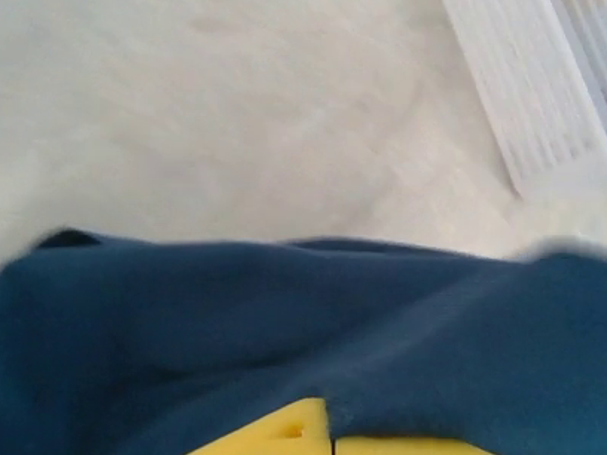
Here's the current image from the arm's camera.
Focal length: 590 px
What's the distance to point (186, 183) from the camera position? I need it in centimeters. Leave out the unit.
32.2
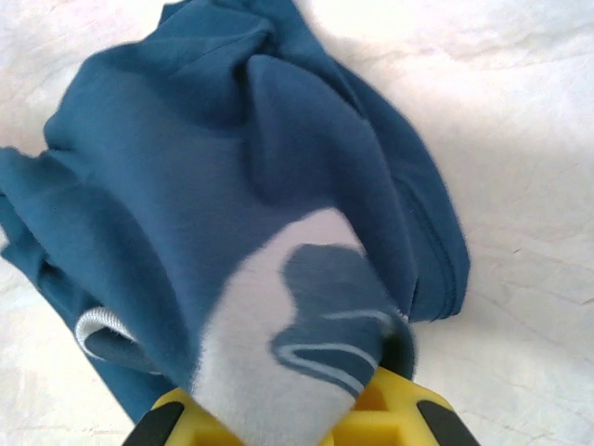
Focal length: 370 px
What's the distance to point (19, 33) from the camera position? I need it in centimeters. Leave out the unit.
43.6
